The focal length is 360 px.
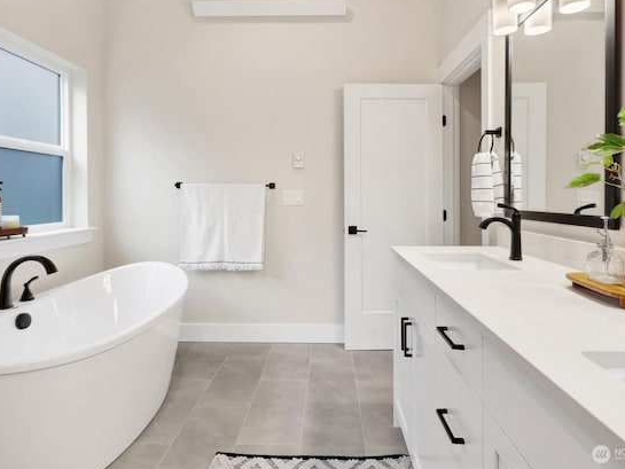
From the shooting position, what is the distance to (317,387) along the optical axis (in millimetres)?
2275

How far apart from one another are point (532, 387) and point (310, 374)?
2.01m

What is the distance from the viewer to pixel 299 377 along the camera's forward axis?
2.40 meters

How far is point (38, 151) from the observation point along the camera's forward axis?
2.48 meters

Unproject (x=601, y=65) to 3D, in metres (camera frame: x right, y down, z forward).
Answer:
(0.97, -0.56, 1.20)

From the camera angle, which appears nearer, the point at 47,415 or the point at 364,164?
the point at 47,415

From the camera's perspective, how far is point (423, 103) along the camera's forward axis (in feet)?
9.15

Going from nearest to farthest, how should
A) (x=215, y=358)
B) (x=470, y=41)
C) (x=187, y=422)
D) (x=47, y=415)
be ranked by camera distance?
(x=47, y=415) < (x=187, y=422) < (x=470, y=41) < (x=215, y=358)

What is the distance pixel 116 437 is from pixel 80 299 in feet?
3.41

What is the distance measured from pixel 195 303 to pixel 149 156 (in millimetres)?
1266

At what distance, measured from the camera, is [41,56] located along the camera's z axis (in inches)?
95.5

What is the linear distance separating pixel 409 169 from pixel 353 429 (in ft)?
6.12

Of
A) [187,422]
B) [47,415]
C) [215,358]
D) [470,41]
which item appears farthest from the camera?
[215,358]

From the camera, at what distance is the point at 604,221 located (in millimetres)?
1106

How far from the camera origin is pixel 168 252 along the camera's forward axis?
3.05 m

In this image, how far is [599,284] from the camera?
3.19 feet

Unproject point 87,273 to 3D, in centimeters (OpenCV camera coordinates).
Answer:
(-174, 30, 284)

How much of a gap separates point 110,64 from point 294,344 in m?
2.73

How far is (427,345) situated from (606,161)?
78cm

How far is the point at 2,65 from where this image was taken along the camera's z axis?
86.1 inches

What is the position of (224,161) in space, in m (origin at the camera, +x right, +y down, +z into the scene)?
(-0.72, -0.60, 2.98)

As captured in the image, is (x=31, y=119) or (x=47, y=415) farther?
(x=31, y=119)
